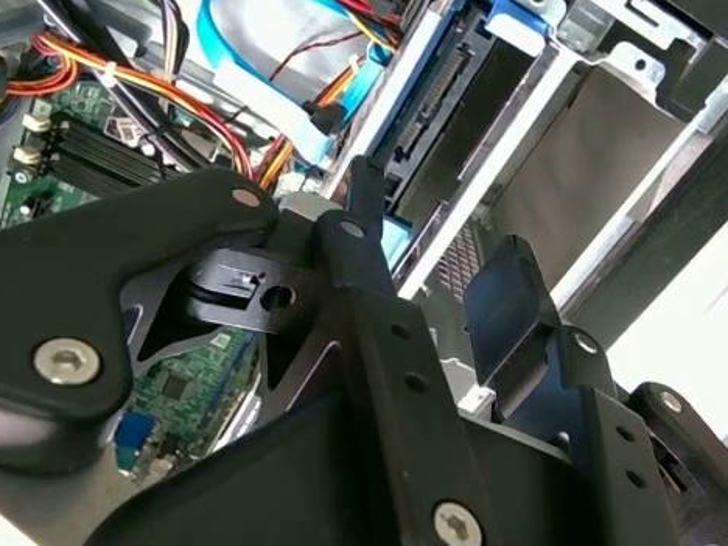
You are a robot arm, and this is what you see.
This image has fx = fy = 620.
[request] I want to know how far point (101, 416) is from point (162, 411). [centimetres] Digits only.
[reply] 40.0
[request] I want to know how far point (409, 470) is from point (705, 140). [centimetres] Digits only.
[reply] 14.8
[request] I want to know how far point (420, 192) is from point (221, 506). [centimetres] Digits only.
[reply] 14.8
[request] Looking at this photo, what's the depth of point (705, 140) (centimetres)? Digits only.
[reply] 16.8
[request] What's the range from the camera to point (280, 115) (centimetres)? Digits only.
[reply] 15.4
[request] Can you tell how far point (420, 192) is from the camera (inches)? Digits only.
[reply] 7.8
